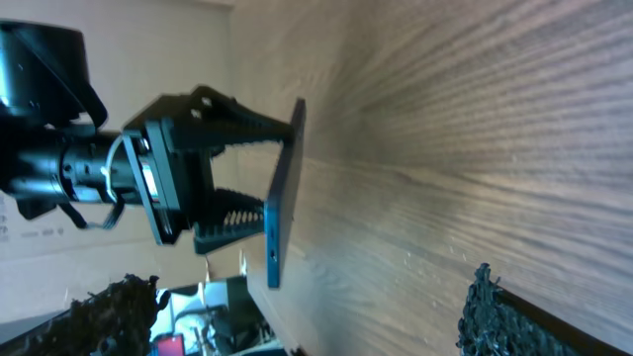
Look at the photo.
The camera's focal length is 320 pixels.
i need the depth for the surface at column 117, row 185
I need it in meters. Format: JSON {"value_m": 0.220}
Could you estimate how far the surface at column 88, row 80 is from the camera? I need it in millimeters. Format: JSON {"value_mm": 226}
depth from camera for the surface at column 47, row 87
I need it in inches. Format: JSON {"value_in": 8.2}
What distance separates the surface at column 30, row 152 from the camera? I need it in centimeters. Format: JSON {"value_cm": 21.7}
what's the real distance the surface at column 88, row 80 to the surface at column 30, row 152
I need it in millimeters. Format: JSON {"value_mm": 63}
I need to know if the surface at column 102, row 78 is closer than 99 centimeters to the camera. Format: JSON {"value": true}
